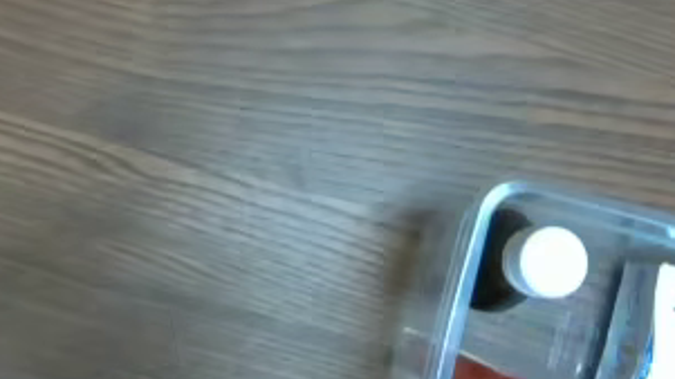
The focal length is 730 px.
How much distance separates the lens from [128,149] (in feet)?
1.29

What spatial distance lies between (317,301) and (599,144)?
0.19 m

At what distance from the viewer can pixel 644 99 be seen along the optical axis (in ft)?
1.52

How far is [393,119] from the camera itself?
428 mm

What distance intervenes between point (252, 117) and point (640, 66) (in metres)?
0.24

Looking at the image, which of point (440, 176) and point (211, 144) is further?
point (440, 176)

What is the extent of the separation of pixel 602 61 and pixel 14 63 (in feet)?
1.12

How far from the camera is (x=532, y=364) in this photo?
43.6 cm

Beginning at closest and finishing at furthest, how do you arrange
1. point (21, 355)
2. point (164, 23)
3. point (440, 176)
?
point (21, 355) < point (164, 23) < point (440, 176)

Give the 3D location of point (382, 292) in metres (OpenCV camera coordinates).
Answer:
(0.024, 0.059, 0.420)

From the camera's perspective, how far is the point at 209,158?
40.4cm

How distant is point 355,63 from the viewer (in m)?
0.43

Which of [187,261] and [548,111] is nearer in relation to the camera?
[187,261]

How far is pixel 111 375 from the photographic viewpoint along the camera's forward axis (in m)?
0.38

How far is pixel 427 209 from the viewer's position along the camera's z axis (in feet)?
1.41

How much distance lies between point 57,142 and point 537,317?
11.46 inches

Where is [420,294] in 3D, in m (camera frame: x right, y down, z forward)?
(0.046, 0.060, 0.425)

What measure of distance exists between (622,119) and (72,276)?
33.4 cm

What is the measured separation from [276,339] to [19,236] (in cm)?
15.3

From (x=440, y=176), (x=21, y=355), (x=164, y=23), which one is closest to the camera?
(x=21, y=355)

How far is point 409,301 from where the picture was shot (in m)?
0.42

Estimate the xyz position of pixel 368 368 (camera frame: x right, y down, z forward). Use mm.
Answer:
(16, 101, 415)

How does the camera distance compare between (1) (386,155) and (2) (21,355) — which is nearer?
(2) (21,355)
